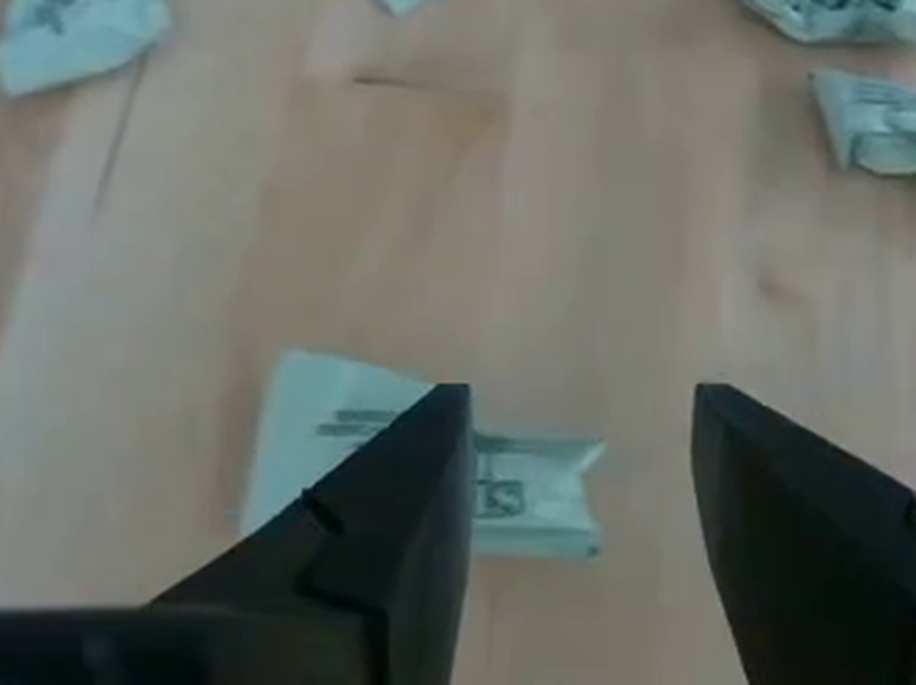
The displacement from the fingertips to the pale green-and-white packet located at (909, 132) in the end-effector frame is six centimetres right, two centimetres up and seven centimetres forward.
